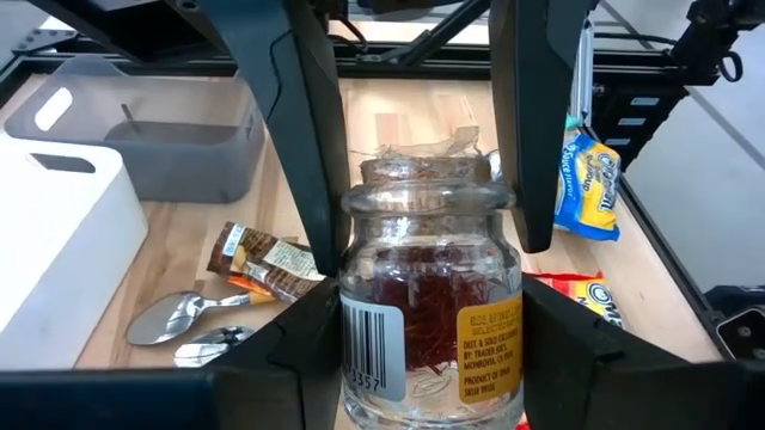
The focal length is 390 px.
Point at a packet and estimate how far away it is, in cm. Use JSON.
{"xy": [261, 263], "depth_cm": 32.7}
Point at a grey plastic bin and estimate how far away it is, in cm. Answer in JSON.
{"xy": [179, 123], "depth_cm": 46.0}
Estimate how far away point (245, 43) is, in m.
0.082
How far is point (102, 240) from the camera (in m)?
0.298
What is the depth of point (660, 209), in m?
1.620
